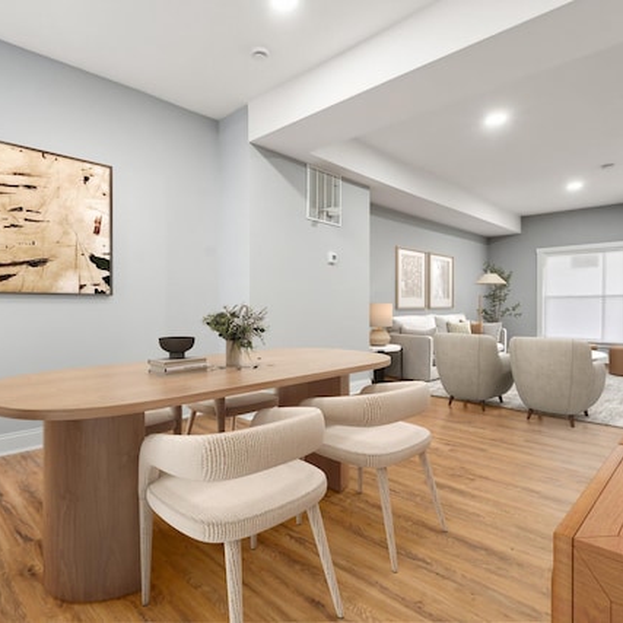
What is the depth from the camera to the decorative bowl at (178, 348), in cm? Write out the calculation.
Opposite edges: (158, 344), (194, 344)
Actual size parallel to the image plane: about 17.3 cm
Size in the image = 194 - 158 = 36 px
Focal length: about 420 px
Depth = focal length * actual size / size in the image = 420 * 17.3 / 36 = 201.8 cm
